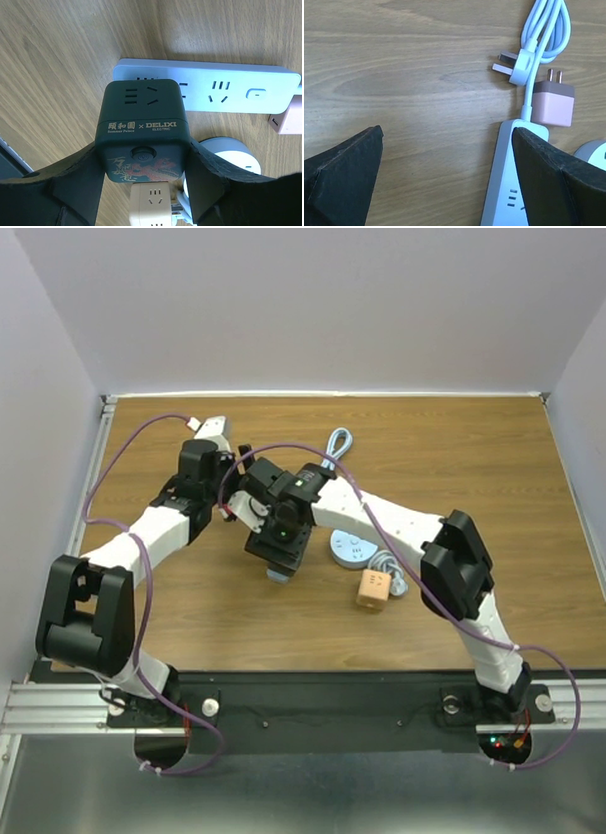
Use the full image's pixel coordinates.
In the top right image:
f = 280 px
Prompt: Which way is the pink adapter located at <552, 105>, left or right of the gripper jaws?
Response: right

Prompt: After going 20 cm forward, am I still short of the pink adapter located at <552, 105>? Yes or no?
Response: no

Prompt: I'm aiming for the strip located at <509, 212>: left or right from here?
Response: right

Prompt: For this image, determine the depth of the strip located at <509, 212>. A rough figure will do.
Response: about 25 cm

